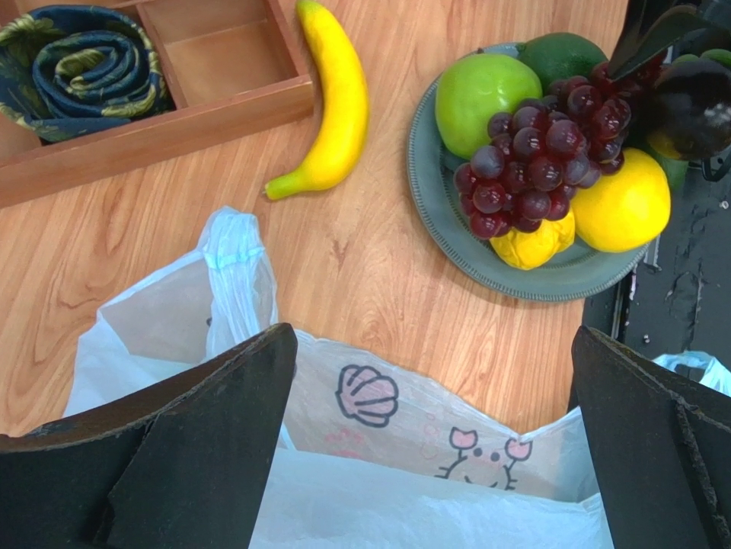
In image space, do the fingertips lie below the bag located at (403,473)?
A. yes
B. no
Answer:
B
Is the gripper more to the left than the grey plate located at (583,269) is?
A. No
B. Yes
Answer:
B
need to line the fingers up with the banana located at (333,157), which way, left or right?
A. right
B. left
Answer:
B
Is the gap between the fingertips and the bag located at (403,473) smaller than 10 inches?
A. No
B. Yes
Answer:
B
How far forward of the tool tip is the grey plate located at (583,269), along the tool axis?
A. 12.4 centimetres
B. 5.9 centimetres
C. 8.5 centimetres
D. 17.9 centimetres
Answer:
D
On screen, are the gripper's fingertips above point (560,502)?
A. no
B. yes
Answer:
B
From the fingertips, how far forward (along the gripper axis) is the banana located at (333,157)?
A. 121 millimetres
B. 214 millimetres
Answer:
B
